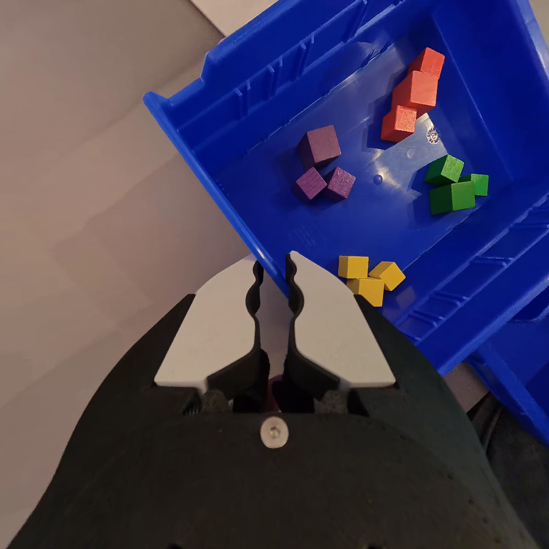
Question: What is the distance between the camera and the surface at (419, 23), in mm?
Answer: 208

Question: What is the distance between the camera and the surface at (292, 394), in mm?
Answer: 224

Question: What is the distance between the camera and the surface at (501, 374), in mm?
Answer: 166

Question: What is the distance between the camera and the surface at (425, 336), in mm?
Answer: 165

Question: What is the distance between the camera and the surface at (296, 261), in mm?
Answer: 115

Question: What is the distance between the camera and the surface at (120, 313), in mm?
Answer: 200

